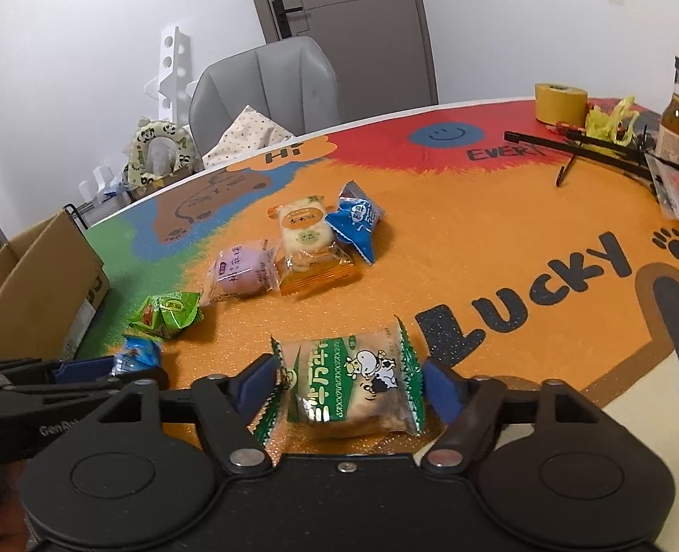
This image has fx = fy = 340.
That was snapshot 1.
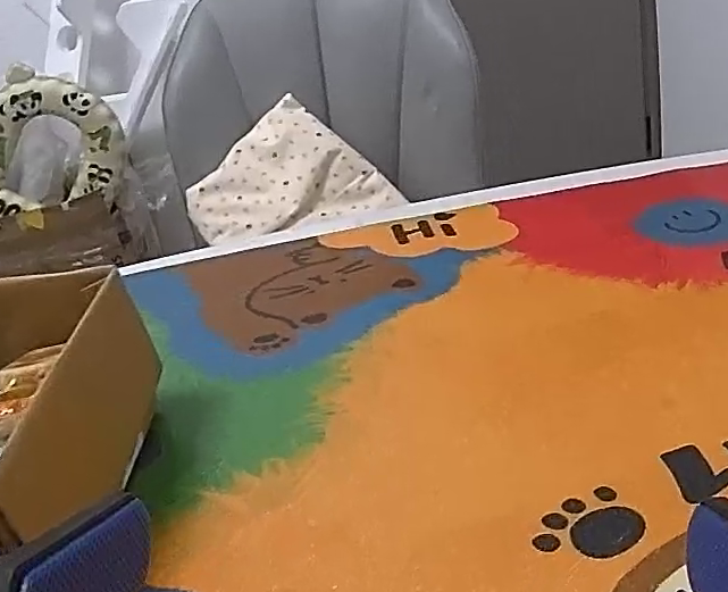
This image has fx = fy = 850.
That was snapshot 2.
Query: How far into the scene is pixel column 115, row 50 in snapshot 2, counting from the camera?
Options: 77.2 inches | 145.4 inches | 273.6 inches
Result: 77.2 inches
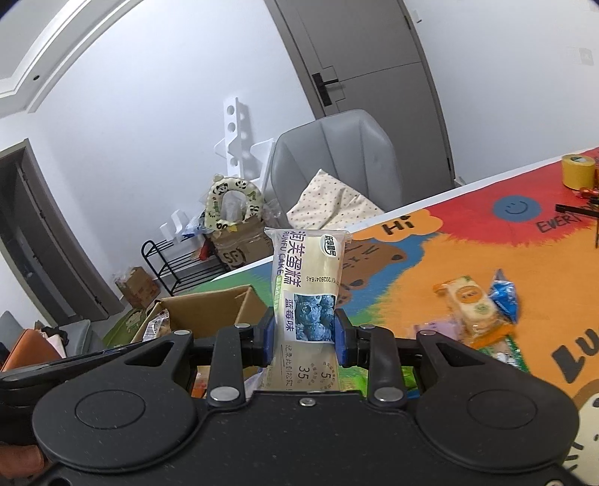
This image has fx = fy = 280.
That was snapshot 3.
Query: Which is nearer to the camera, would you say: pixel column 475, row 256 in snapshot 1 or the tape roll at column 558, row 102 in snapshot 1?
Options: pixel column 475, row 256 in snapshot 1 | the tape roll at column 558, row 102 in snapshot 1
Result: pixel column 475, row 256 in snapshot 1
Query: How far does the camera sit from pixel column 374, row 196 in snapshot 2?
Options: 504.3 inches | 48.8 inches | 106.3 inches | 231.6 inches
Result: 48.8 inches
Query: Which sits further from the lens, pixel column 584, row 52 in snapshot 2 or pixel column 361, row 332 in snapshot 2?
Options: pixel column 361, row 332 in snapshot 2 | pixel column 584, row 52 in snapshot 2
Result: pixel column 584, row 52 in snapshot 2
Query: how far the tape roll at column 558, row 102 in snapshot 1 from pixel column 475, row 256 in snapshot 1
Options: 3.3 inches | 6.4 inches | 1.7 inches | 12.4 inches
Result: 12.4 inches
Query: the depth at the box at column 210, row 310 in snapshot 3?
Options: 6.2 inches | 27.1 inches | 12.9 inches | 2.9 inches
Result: 12.9 inches
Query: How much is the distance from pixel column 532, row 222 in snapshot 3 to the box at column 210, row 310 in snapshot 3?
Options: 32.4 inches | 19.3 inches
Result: 19.3 inches
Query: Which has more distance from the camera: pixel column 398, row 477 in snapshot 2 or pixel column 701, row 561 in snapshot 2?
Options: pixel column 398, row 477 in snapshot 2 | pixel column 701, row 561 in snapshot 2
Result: pixel column 398, row 477 in snapshot 2
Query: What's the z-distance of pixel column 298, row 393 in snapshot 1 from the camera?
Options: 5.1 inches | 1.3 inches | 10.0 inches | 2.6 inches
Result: 5.1 inches
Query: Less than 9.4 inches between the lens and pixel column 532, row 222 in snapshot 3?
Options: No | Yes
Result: No
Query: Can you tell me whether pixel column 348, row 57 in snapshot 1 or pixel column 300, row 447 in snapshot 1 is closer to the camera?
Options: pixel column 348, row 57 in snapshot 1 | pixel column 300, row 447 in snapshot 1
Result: pixel column 300, row 447 in snapshot 1
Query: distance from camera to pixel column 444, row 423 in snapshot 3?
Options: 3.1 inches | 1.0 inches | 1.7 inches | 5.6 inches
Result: 1.7 inches
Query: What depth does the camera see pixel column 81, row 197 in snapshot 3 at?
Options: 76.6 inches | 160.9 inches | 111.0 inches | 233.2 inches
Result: 76.6 inches
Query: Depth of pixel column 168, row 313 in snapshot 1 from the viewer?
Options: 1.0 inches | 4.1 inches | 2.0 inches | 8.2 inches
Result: 8.2 inches
